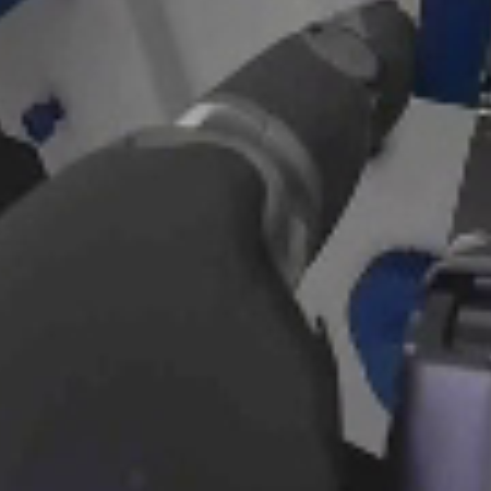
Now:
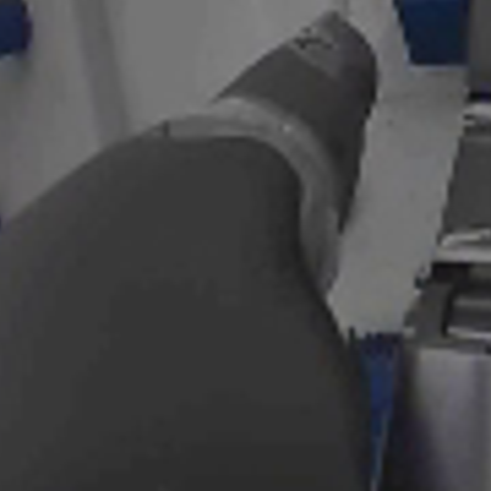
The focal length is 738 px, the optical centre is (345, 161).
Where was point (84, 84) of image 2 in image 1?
[128, 17]
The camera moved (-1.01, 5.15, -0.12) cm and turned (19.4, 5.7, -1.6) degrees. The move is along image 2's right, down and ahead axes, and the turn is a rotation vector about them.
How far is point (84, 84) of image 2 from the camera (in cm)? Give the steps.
Same point in image 1: (128, 17)
Lens distortion: too large to triangulate
Depth ≈ 20.7 cm
